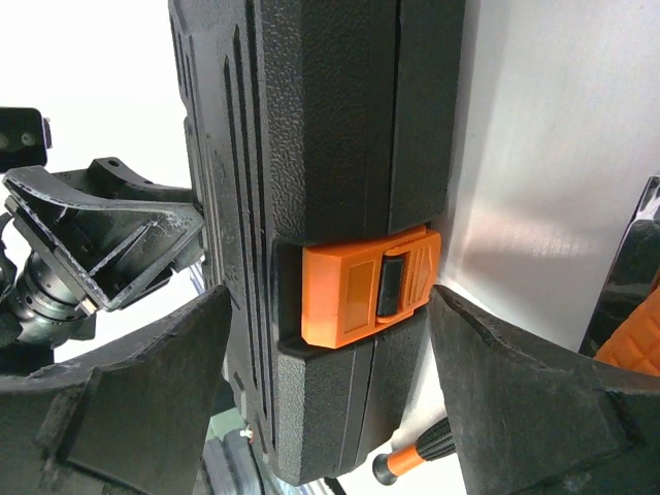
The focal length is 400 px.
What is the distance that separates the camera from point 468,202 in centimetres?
14.2

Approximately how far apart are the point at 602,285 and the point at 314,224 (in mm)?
82

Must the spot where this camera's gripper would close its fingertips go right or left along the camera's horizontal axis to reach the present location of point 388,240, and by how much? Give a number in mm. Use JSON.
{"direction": "right", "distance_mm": 21}

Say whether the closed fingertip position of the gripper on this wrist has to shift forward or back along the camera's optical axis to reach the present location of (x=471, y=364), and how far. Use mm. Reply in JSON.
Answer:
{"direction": "back", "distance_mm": 46}

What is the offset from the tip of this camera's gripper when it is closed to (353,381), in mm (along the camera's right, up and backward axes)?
(10, -37, -11)

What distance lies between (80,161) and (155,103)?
134 mm

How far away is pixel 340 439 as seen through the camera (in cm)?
17.9

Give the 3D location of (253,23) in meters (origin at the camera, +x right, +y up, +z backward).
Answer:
(-0.024, 0.066, -0.118)

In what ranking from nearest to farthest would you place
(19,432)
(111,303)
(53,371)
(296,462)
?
(19,432), (53,371), (296,462), (111,303)

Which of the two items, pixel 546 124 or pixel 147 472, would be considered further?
pixel 546 124

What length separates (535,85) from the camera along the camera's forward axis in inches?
4.43

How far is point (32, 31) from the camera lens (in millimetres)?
492

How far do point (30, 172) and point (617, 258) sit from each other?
0.295 meters

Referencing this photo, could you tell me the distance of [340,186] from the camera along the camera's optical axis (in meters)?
0.124

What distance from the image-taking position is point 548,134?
11.2 cm

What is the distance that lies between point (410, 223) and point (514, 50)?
0.199 ft

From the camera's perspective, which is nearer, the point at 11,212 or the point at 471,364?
the point at 471,364

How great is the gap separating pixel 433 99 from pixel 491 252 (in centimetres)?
5.5

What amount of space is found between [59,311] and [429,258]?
271mm

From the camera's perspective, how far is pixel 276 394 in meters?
0.166

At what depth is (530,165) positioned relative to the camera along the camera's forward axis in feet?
0.390

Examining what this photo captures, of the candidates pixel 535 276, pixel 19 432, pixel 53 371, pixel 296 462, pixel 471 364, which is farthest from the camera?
pixel 296 462

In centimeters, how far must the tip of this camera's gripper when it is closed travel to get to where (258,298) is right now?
3.3

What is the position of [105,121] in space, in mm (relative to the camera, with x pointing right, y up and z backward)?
(-324, 179, -568)

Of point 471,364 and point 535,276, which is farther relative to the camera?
point 535,276

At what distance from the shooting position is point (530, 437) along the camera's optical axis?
74 millimetres

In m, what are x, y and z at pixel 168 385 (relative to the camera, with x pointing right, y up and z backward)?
(-0.038, -0.031, -0.091)
